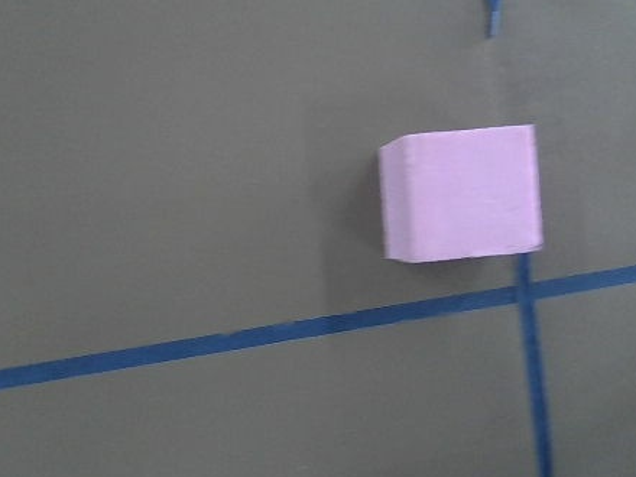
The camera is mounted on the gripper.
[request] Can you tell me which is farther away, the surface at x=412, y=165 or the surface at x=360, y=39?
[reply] the surface at x=360, y=39
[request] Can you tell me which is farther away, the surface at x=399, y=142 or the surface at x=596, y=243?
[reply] the surface at x=596, y=243
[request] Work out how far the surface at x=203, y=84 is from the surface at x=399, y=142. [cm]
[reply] 11.2 cm
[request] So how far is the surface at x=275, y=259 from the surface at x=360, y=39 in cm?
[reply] 12.9 cm
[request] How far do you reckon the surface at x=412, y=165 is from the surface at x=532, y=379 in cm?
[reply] 15.1 cm
